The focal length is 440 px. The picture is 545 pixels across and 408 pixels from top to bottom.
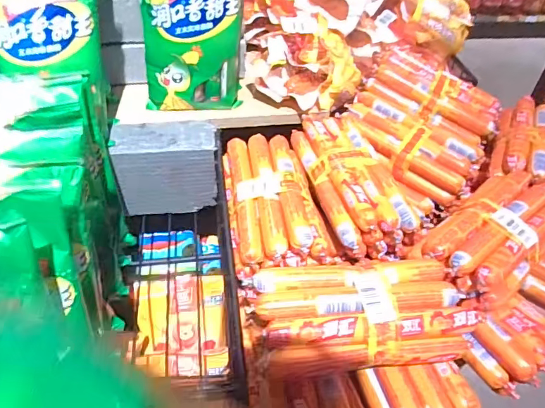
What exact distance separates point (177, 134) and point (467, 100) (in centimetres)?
34.6

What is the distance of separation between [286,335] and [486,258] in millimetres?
185

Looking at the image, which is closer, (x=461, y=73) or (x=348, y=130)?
(x=348, y=130)

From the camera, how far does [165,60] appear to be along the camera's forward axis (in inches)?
18.05

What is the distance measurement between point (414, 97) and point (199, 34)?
0.863 feet

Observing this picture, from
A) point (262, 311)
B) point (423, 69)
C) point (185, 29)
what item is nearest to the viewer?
point (262, 311)

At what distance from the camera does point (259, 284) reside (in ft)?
1.08

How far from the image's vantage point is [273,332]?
300 mm

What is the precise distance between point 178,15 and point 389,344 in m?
0.35

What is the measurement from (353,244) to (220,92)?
22.7 centimetres

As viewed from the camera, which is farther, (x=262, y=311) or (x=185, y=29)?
(x=185, y=29)

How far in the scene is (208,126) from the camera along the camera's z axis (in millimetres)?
480

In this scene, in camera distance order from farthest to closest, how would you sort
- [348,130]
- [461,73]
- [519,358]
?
1. [461,73]
2. [348,130]
3. [519,358]

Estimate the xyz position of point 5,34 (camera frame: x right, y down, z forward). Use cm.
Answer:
(-23.3, -14.8, 38.5)

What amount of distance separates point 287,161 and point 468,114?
25.5 cm

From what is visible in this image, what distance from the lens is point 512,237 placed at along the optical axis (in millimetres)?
380

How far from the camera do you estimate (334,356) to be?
1.020 ft

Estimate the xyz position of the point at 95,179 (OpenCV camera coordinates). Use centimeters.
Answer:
(-16.2, -2.2, 40.4)

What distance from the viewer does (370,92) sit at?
54.4cm

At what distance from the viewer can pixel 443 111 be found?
531mm

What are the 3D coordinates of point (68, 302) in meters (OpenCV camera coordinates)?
(-0.145, 0.070, 0.312)

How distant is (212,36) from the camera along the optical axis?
444 mm

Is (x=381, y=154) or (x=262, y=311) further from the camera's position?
(x=381, y=154)
